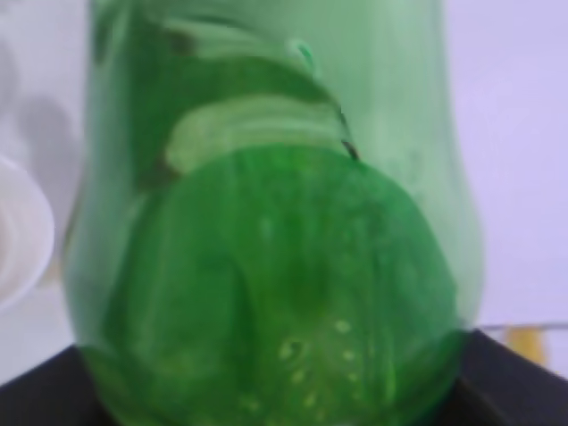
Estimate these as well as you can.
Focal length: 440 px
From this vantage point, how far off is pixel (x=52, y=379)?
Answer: 0.068 m, roughly.
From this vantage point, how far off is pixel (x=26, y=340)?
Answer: 0.296 m, roughly.
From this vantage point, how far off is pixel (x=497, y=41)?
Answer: 0.350 m, roughly.
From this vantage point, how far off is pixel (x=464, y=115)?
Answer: 0.364 m, roughly.
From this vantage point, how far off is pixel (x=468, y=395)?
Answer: 0.062 m, roughly.
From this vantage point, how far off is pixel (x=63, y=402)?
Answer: 0.061 m, roughly.
